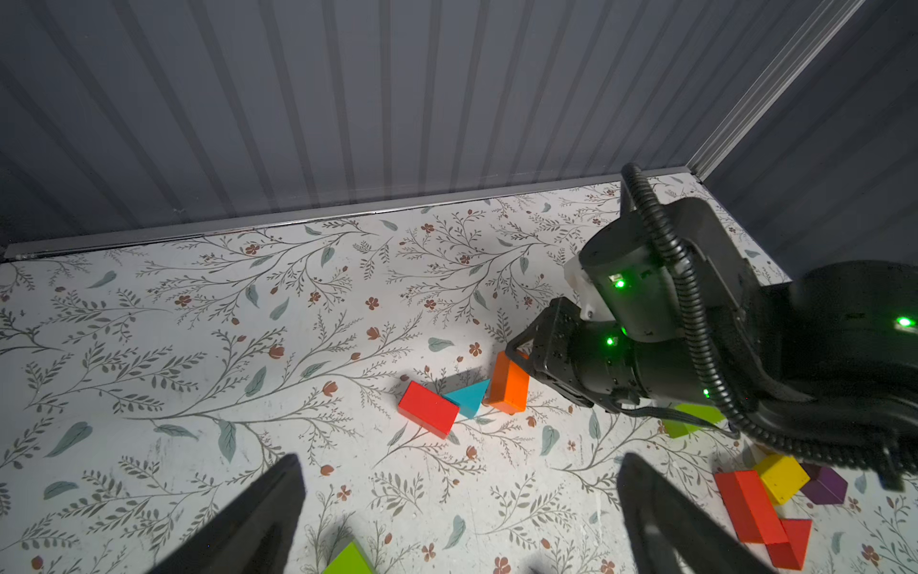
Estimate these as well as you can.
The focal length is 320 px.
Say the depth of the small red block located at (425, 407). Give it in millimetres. 330 millimetres
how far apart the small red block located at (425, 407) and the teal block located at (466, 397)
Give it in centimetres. 4.4 centimetres
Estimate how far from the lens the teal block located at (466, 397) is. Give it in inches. 13.4 inches
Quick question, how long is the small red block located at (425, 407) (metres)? 0.058 metres
